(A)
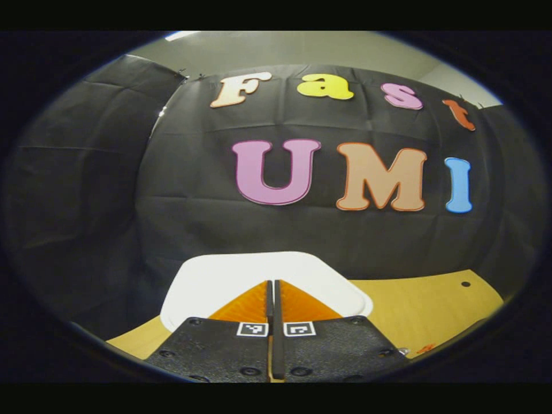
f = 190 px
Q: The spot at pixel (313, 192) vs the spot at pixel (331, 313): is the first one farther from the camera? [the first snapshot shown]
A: Yes.
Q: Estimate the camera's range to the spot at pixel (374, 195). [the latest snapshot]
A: Approximately 546 millimetres.
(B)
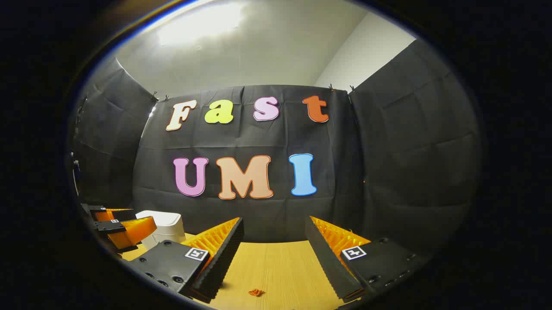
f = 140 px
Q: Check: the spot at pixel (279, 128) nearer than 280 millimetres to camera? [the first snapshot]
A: No.
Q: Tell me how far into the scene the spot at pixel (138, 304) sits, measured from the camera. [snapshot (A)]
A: Approximately 567 millimetres.
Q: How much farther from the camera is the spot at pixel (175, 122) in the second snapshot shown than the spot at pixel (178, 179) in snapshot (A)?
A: 268 millimetres.
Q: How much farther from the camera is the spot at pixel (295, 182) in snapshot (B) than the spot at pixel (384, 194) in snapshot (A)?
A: 307 millimetres.
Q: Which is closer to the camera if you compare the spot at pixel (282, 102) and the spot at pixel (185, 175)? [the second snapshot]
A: The spot at pixel (185, 175).
